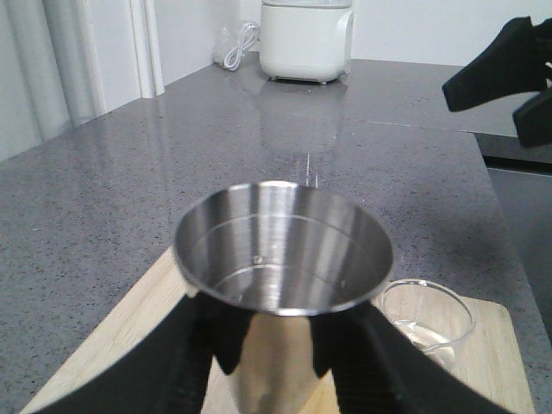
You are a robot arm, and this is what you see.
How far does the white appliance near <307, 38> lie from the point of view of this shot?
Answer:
roughly 95.0 centimeters
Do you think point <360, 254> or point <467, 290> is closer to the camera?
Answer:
point <360, 254>
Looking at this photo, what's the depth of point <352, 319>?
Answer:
roughly 9.0 centimeters
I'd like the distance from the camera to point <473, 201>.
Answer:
roughly 51.3 centimeters
